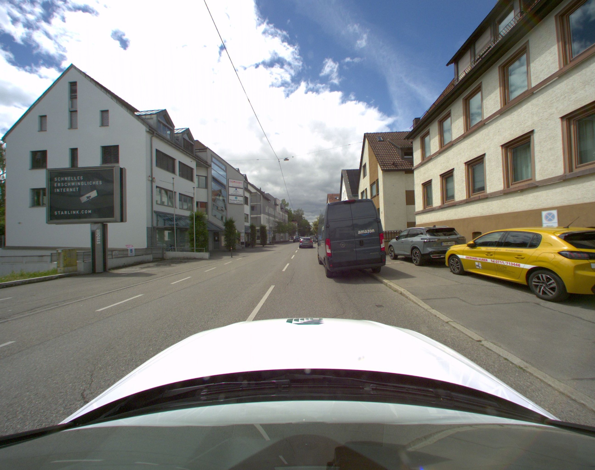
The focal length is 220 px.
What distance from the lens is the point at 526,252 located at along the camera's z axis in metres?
4.86

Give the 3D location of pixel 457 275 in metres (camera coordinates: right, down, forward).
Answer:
(4.79, 1.28, 6.84)

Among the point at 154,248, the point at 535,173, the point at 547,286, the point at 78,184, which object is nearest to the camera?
the point at 547,286

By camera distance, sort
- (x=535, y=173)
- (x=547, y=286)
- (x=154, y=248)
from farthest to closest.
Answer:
(x=154, y=248)
(x=535, y=173)
(x=547, y=286)

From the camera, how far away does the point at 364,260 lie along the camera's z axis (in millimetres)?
7564

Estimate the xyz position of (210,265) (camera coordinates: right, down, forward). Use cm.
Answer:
(-554, 193, 1355)

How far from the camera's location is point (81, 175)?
11.4 metres

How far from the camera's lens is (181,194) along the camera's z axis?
22789 millimetres

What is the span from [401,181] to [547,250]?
55.7ft

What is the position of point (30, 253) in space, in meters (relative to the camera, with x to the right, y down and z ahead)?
(-22.91, 1.63, 18.83)

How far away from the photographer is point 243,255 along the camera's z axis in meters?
21.0

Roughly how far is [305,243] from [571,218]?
24321 millimetres

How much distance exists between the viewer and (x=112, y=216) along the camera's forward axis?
36.9ft

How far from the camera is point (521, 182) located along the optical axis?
742 cm

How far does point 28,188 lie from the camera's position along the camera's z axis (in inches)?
757

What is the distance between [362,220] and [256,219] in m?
48.1

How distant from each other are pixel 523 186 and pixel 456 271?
3.48 m

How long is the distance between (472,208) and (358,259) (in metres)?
6.05

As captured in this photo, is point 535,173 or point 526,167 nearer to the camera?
point 535,173

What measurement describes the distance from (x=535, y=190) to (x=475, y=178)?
2.81 m

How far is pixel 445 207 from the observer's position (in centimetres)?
1131

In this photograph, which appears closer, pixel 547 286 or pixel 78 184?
pixel 547 286

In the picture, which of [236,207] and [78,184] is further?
[236,207]
